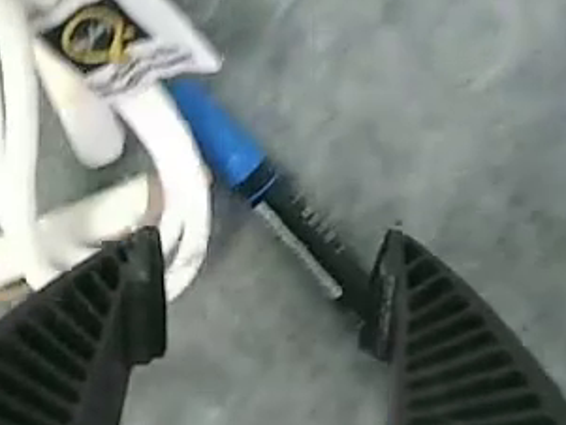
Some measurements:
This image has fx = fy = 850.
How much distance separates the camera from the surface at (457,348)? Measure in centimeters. Roughly 10.8 centimeters.
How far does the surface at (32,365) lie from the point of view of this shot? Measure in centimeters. Roughly 10.1 centimeters.
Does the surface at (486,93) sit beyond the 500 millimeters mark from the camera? Nope.
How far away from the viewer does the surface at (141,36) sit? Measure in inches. Roughly 6.9 inches.
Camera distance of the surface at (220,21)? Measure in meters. Roughly 0.194 meters.
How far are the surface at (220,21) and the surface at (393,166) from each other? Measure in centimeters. Roughly 5.3 centimeters.
